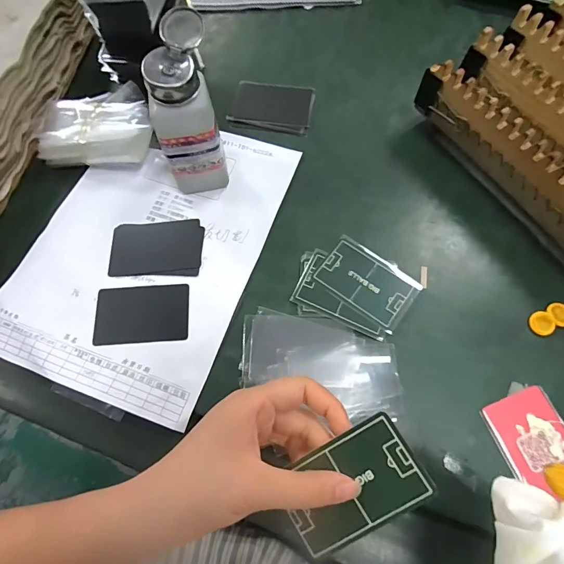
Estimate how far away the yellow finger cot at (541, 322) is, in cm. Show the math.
Opposite edges: (527, 324), (555, 324)
True size ≈ 2.5 cm
Apparent size = 555 - 527 = 28 px
Focal length ≈ 380 px
Distance from the camera = focal length · true size / apparent size = 380 · 2.5 / 28 = 33.9 cm
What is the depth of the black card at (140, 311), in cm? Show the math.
Opposite edges: (95, 318), (188, 312)
True size ≈ 8.5 cm
Apparent size = √((188 - 95)² + (318 - 312)²) = 93 px
Distance from the camera = focal length · true size / apparent size = 380 · 8.5 / 93 = 34.7 cm
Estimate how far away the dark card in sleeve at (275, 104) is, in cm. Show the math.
Opposite edges: (233, 98), (311, 112)
True size ≈ 9.1 cm
Apparent size = √((311 - 233)² + (112 - 98)²) = 79 px
Distance from the camera = focal length · true size / apparent size = 380 · 9.1 / 79 = 43.8 cm
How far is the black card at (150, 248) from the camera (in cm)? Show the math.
Opposite edges: (111, 248), (202, 248)
True size ≈ 9.0 cm
Apparent size = 202 - 111 = 91 px
Distance from the camera = focal length · true size / apparent size = 380 · 9.0 / 91 = 37.6 cm
